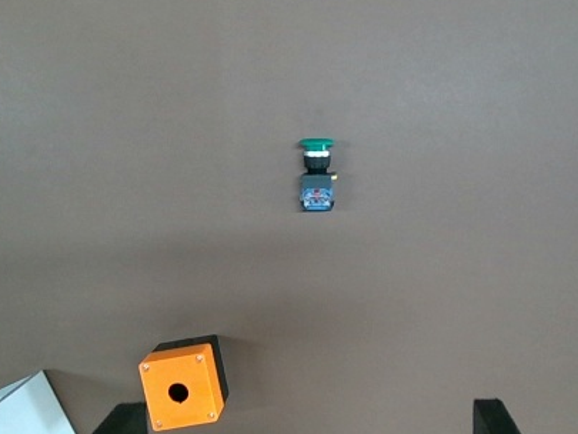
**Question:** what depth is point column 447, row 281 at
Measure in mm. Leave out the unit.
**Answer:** 625

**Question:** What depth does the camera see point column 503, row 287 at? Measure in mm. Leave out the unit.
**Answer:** 619

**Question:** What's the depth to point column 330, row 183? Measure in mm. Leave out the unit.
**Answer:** 596

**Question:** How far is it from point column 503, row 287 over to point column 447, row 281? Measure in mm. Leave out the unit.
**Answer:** 65

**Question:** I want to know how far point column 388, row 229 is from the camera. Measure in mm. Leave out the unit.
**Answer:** 625

